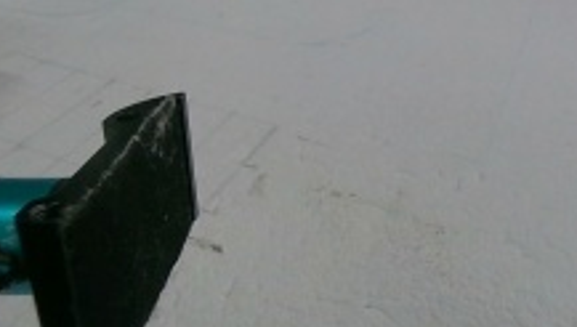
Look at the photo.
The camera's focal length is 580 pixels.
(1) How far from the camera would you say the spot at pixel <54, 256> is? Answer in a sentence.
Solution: I'd estimate 7.0 cm.
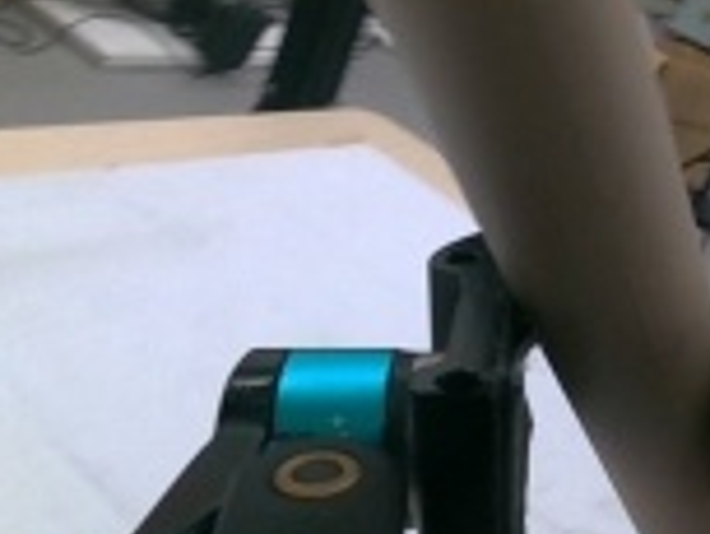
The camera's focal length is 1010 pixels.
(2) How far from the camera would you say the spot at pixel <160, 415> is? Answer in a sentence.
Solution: I'd estimate 37.4 cm.
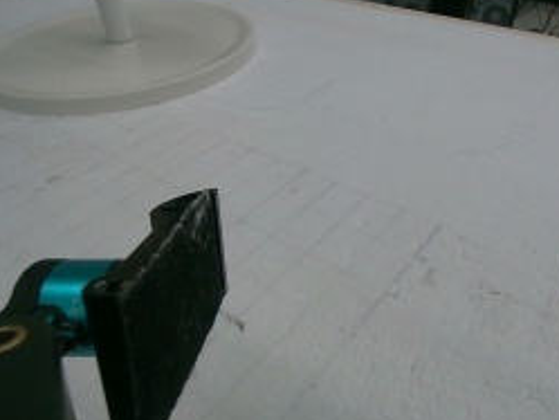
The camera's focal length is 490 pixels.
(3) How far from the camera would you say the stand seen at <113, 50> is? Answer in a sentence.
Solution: I'd estimate 38.8 cm.
